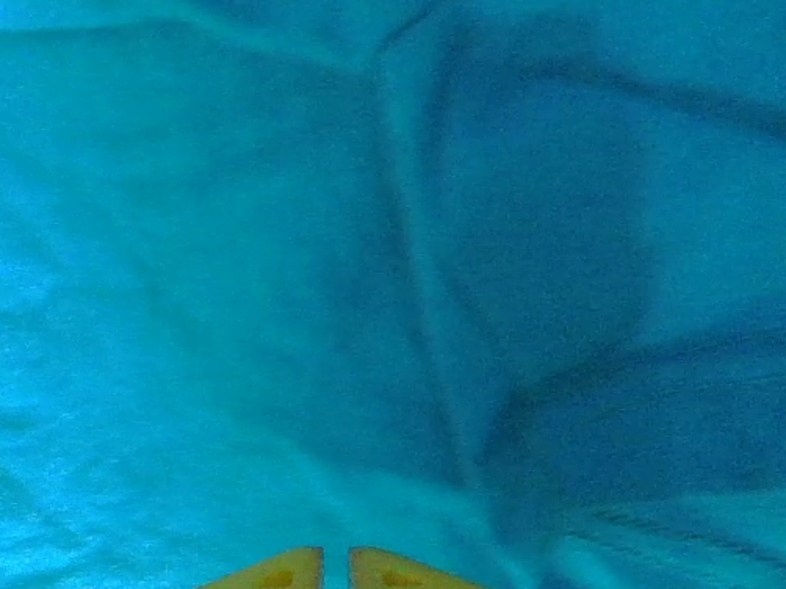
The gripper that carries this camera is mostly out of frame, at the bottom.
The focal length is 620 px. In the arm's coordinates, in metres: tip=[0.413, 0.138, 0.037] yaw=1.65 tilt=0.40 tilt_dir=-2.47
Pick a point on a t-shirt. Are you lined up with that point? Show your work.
T-shirt: pixel (137, 282)
Going straight down, the gripper lands at: (360, 523)
Offset right in the image: about -0.043 m
Offset up in the image: about 0.045 m
Image right, in the arm's axes = (cos(yaw), sin(yaw)) = (cos(1.65), sin(1.65)) = (-0.079, 0.997)
Image up, in the arm's axes = (-sin(yaw), cos(yaw)) = (-0.997, -0.079)
Move = offset right * image right + offset up * image up = -0.043 * (-0.079, 0.997) + 0.045 * (-0.997, -0.079) = (-0.041, -0.046) m
Target = tip + move = (0.413, 0.138) + (-0.041, -0.046) = (0.372, 0.092) m
Distance to move = sqrt((-0.041)^2 + (-0.046)^2) = 0.062 m
Lined up (within 0.02 m)? 0.062 >= 0.02, so no
